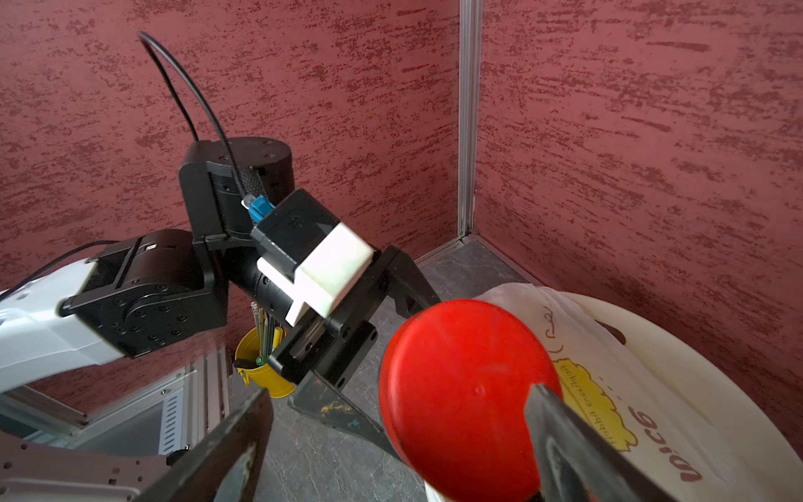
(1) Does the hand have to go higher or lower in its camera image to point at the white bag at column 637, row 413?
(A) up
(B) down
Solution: (B) down
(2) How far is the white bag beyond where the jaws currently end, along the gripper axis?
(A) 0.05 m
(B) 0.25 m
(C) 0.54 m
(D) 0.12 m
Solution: (D) 0.12 m
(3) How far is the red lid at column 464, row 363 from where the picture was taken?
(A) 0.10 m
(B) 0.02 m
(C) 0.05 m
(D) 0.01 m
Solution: (A) 0.10 m
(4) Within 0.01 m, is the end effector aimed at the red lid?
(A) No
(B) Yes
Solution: (A) No
